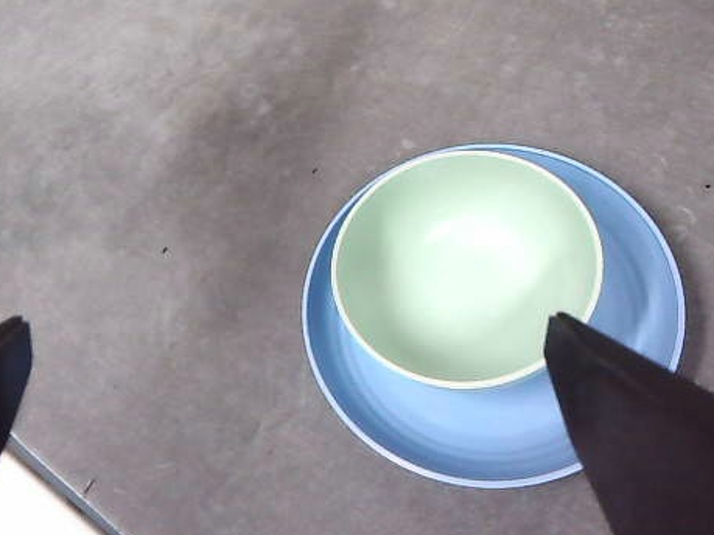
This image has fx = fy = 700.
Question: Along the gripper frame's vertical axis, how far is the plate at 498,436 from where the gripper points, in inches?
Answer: In the gripper's own frame, the vertical correction needed to align with the plate at 498,436 is 7 inches down.

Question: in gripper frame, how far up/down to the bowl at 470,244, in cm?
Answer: The gripper's vertical error to the bowl at 470,244, expressed in its own frame, is 12 centimeters down.

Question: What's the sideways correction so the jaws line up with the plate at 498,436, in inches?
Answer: From here, 4 inches to the right.

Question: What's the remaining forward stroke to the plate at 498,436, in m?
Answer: Roughly 0.18 meters ahead of the tips.

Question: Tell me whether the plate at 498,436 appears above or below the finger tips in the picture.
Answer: In the picture, the plate at 498,436 is below the finger tips.

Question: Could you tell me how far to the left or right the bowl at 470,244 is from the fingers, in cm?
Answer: 11 centimeters to the right to line up with the bowl at 470,244.

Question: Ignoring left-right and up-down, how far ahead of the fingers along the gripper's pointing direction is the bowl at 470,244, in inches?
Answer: 11 inches forward.

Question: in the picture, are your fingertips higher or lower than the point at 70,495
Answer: The fingertips are higher in the picture.

